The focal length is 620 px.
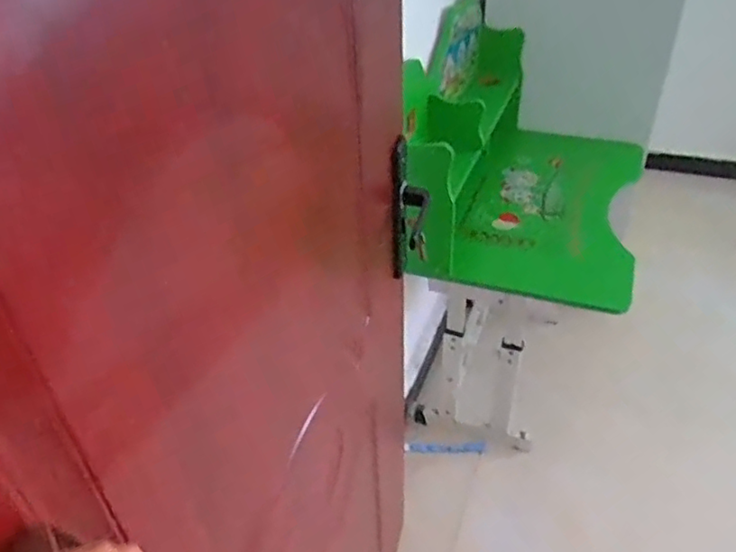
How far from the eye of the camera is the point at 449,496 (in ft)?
6.000

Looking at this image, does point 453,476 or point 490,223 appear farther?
point 453,476

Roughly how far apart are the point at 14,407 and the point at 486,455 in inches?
66.05

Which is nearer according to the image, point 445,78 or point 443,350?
point 445,78

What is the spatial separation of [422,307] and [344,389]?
44.02 inches

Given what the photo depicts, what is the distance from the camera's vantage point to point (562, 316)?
215.1 cm

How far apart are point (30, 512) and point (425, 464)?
5.281ft

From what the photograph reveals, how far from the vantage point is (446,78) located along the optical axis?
1.558m

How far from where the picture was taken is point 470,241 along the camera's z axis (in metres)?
1.592

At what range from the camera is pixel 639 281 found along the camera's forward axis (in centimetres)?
186.7

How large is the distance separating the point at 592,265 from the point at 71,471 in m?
1.366

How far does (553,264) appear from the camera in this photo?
1.536 m

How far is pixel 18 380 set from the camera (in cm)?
28.4

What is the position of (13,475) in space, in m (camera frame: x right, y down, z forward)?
(-0.166, 0.094, 0.290)

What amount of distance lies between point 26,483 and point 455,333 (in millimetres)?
1402

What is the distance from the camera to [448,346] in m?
1.682

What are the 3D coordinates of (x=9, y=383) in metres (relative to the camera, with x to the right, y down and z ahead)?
(-0.162, 0.049, 0.281)

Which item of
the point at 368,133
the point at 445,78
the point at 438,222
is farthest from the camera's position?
the point at 445,78

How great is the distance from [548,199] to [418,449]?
2.624ft

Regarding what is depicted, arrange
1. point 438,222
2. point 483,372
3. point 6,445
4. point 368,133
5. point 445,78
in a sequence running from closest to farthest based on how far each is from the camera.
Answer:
point 6,445, point 368,133, point 438,222, point 445,78, point 483,372

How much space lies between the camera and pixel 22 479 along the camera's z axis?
295 mm

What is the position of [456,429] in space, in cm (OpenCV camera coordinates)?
(26.3, 45.6, 183.7)
